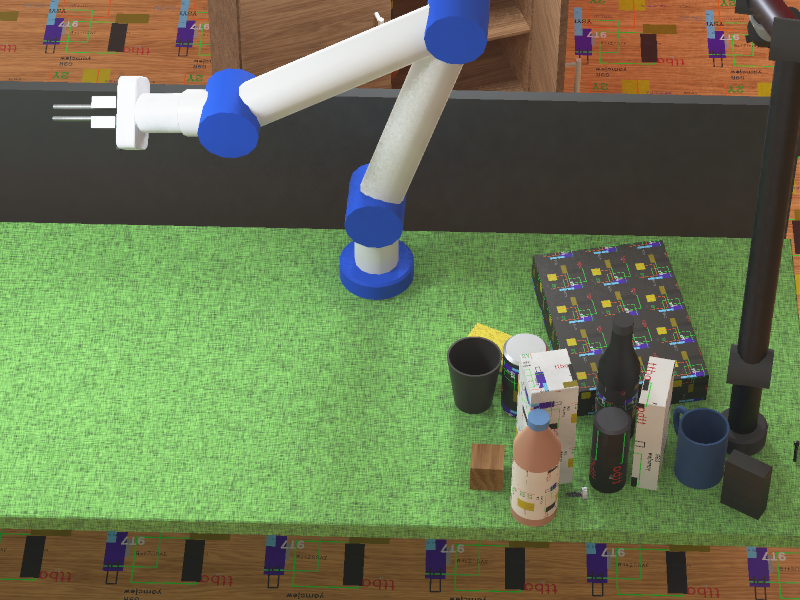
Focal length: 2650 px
Q: Can you tell if the bottle at (x=535, y=472) is more than 18 feet away from the camera? Write 1 for yes and 0 for no.
A: 0
Q: Can you tell if the box at (x=746, y=484) is more than 20 feet away from the camera? Write 1 for yes and 0 for no.
A: 0
Q: Can you tell if the surface at (x=751, y=399) is more than 5.4 feet away from the camera? Write 1 for yes and 0 for no.
A: 1
Q: Can you tell if the surface at (x=770, y=523) is more than 30 feet away from the camera? Write 1 for yes and 0 for no.
A: 0
Q: Can you tell if the surface at (x=754, y=410) is more than 30 feet away from the camera? Write 1 for yes and 0 for no.
A: 0
Q: Can you tell if the surface at (x=74, y=572) is more than 8.6 feet away from the camera? Write 1 for yes and 0 for no.
A: 1
Q: Say the depth of the surface at (x=703, y=349). Use feet.
A: Estimated at 13.1 feet.
Q: Guess how far the surface at (x=79, y=164) is from the lens. Use feet.
A: About 13.9 feet from the camera.
